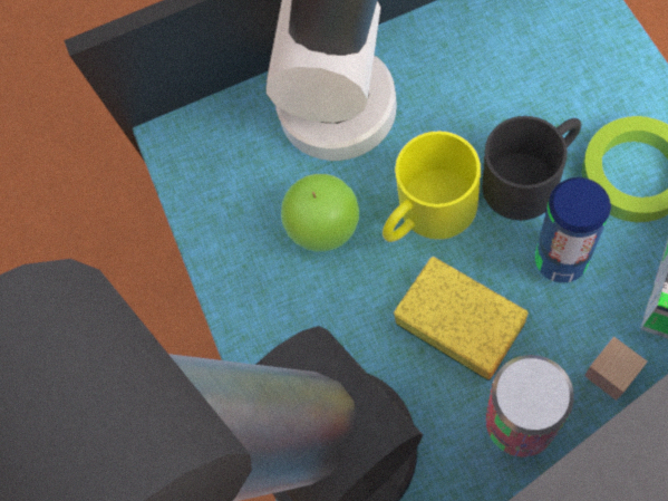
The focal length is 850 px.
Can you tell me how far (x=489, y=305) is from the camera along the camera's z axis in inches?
31.37

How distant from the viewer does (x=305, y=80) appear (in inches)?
31.26

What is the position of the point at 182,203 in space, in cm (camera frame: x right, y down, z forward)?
(-16.1, -5.0, 91.9)

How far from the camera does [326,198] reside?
2.694 feet

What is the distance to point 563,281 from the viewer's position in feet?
2.704

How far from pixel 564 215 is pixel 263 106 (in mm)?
385

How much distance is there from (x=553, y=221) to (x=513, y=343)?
0.487 ft

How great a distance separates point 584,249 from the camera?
29.50 inches

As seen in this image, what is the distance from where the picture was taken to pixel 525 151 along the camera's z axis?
88.0 cm

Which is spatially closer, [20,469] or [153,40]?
[20,469]

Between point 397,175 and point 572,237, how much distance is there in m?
0.180

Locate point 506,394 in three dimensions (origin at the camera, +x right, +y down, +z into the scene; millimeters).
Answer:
(139, 116, 677)

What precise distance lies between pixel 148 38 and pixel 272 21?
0.430 ft

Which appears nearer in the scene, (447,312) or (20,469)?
(20,469)

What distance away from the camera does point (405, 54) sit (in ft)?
3.134

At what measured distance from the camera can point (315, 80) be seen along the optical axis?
0.791 m
